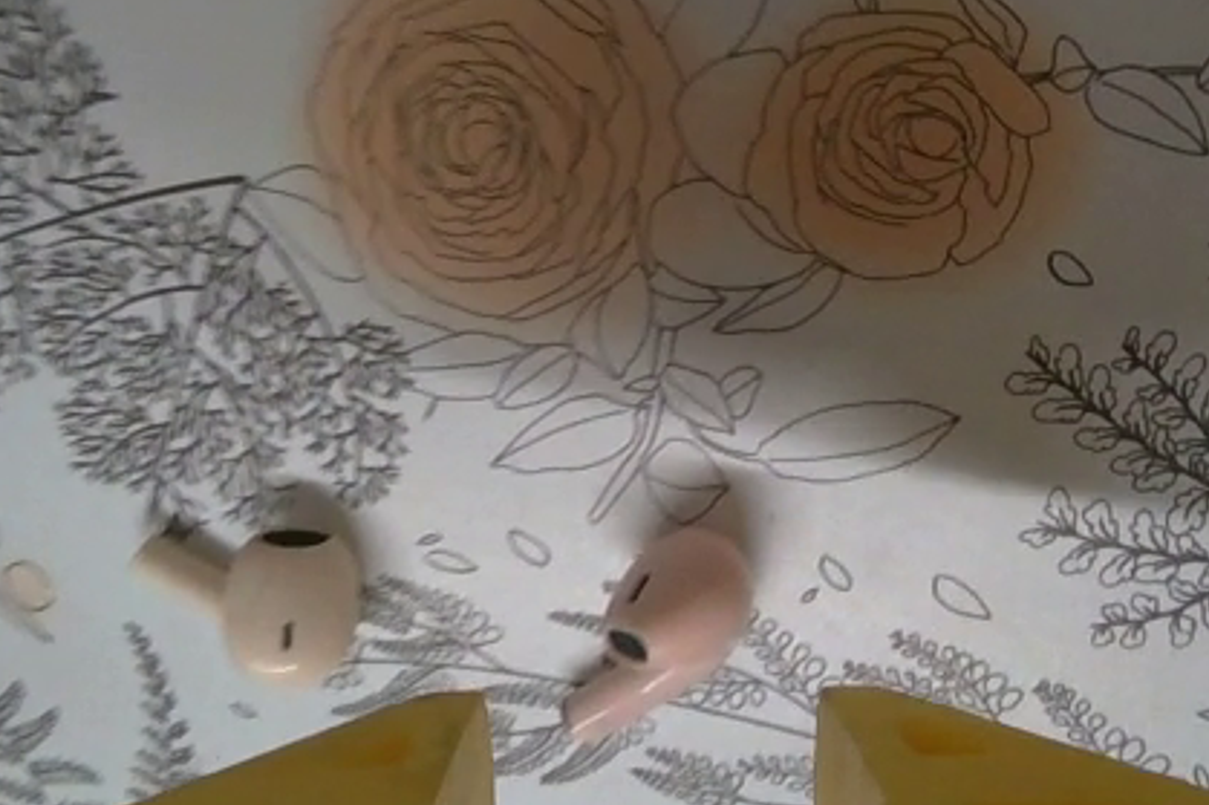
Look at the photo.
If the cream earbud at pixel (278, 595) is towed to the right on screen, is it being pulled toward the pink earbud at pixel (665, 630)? yes
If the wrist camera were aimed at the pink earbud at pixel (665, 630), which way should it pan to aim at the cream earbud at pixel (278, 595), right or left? left
